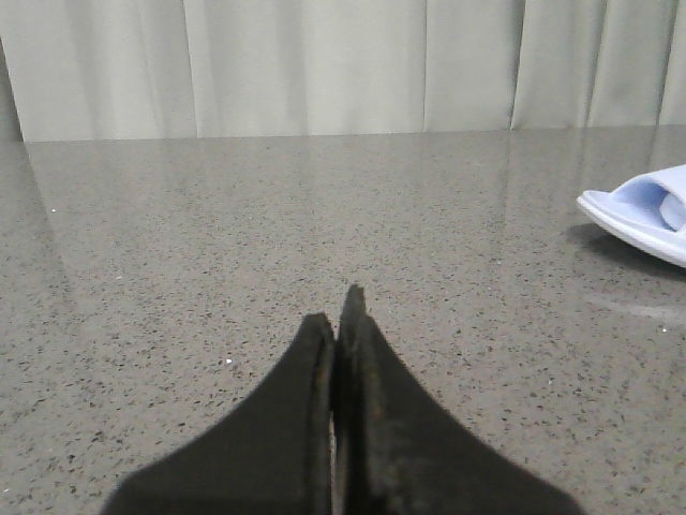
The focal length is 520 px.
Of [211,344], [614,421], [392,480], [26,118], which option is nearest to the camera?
[392,480]

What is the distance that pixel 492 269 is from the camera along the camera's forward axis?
34.6cm

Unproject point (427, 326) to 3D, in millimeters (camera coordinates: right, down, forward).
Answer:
(45, 51, 287)

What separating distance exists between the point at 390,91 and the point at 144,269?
0.457 meters

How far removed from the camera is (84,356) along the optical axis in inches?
10.78

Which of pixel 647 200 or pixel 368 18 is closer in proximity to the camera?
pixel 647 200

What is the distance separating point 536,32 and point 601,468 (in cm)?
59.6

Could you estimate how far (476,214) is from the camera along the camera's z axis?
1.442 ft

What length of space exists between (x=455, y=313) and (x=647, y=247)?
0.132 m

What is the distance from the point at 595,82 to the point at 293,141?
407 mm

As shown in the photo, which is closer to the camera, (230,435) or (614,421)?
(230,435)

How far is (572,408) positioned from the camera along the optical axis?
0.226 m

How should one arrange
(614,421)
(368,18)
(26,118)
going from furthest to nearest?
(26,118), (368,18), (614,421)

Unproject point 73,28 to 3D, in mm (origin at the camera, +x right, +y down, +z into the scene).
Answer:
(-350, -265, 685)

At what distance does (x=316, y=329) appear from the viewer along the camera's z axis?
0.372ft

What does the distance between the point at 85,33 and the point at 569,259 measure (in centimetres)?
65.2

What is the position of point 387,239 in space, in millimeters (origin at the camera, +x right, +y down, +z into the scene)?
(33, 5, 396)

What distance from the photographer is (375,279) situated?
1.114ft

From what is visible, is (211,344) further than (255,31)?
No

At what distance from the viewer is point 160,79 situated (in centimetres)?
71.6

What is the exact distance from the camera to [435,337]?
0.277m

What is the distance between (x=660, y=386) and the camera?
237 millimetres

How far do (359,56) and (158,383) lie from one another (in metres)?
0.554
